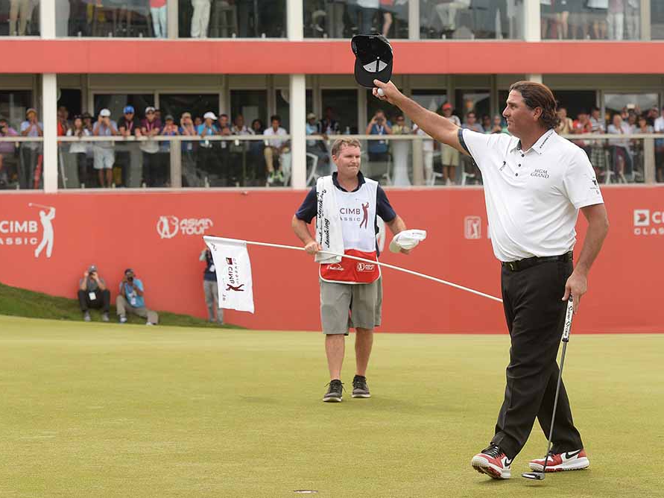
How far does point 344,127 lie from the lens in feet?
107

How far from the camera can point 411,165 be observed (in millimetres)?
29562

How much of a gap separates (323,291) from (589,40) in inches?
854

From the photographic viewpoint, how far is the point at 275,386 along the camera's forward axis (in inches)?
483

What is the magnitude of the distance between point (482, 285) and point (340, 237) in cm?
1882

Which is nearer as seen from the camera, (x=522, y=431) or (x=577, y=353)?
(x=522, y=431)

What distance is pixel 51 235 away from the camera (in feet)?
94.3

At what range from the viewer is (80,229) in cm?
2885

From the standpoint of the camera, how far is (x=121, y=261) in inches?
1141

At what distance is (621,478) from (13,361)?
9052mm

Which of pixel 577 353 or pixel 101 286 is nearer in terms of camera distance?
pixel 577 353

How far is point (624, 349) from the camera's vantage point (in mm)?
17806

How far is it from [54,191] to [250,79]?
243 inches

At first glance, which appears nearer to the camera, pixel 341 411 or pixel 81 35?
pixel 341 411

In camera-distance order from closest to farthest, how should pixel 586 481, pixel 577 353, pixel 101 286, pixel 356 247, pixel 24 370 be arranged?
pixel 586 481 → pixel 356 247 → pixel 24 370 → pixel 577 353 → pixel 101 286

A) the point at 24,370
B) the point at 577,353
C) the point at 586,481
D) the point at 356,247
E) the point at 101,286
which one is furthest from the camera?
the point at 101,286

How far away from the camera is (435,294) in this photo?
29682 mm

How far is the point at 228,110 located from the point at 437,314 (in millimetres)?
7596

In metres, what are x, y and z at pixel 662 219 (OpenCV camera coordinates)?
(7.57, -0.67, 30.24)

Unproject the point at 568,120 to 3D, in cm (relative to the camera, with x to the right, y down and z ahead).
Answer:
(553, -301, 3088)

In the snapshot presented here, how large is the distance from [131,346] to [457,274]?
43.5ft

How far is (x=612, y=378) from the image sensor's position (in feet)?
43.3

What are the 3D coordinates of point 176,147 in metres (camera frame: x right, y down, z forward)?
(-3.37, -2.20, 28.83)
